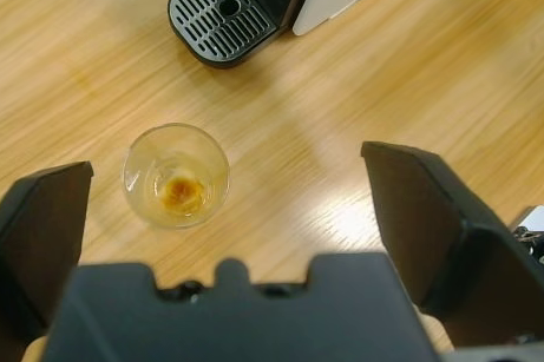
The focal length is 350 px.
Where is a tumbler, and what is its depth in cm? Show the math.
Location: (176, 175)
Opposite edges: (123, 176), (229, 176)
Apparent size = 229 - 123 = 106 px
Real size ~ 9.4 cm
Distance from the camera = focal length * real size / apparent size = 350 * 9.4 / 106 = 31.0 cm
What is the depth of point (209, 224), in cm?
31.2
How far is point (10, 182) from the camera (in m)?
0.299
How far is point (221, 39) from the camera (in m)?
0.310
